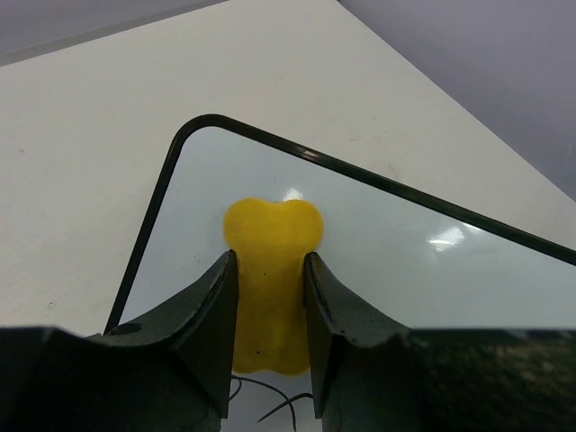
From the lens, the point at (440, 85) is about 49.5 centimeters away.
The point at (150, 182) is at a depth of 30.4 centimeters.
The distance between the lens and the point at (288, 183) is 15.5 centimeters.
